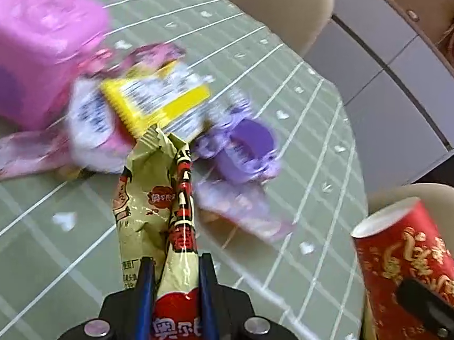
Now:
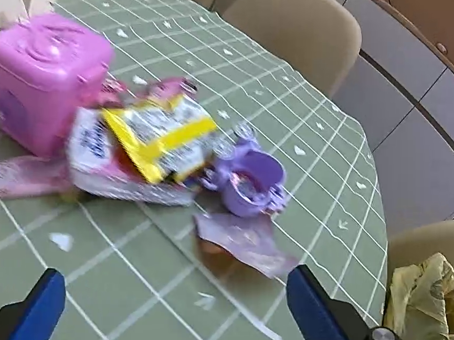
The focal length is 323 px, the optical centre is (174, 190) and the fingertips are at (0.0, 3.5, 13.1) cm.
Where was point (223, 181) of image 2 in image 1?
[220, 148]
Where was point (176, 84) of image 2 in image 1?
[166, 50]
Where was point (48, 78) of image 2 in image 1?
[46, 48]
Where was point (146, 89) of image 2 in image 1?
[133, 55]
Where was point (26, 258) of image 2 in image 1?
[30, 243]
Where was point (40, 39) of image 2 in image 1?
[33, 6]
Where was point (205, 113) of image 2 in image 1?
[197, 80]
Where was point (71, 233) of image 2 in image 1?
[74, 212]
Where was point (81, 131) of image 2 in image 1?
[80, 104]
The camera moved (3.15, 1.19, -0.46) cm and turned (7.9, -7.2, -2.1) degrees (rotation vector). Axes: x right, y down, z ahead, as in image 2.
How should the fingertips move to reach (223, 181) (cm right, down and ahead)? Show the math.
In image 1: (220, 148)
Lens distortion: small
Without the rotation = (220, 148) rotated by (-7.9, 7.2, 2.1) degrees = (263, 195)
Disparity in x = 263 - 223 = 40 px
Pixels from centre = 263 - 174 = 89 px
Depth = (focal length × move right - pixels from centre × move ahead) / disparity = (323 × 3.15 - 89 × (-0.46)) / 40 = (1017.45 - (-40.94)) / 40 = 1058.39 / 40 = 26.5 cm
Right of the camera = (x - centre x) × depth / focal length = (223 - 174) × 26.5 / 323 = 4.0 cm
Down from the camera = (y - centre y) × depth / focal length = (181 - 190) × 26.5 / 323 = -0.7 cm
Offset = (right, down, depth) - fingertips = (4.0, -0.7, 26.5) - (0.0, 3.5, 13.1) = (4.0, -4.2, 13.4) cm
Would closing now pinch that exact spot? no
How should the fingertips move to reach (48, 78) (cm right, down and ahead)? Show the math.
In image 1: (46, 48)
Lens distortion: significant, but it mostly cancels in the depth
Without the rotation = (46, 48) rotated by (-7.9, 7.2, 2.1) degrees = (100, 99)
Disparity in x = 100 - 48 = 52 px
Pixels from centre = 100 - 174 = -74 px
Depth = (focal length × move right - pixels from centre × move ahead) / disparity = (323 × 3.15 - (-74) × (-0.46)) / 52 = (1017.45 - 34.04) / 52 = 983.41 / 52 = 18.9 cm
Right of the camera ≈ -8.2 cm
Down from the camera ≈ -7.3 cm
Offset = (right, down, depth) - fingertips = (-8.2, -7.3, 18.9) - (0.0, 3.5, 13.1) = (-8.2, -10.8, 5.8) cm
Would closing now pinch that exact spot? no
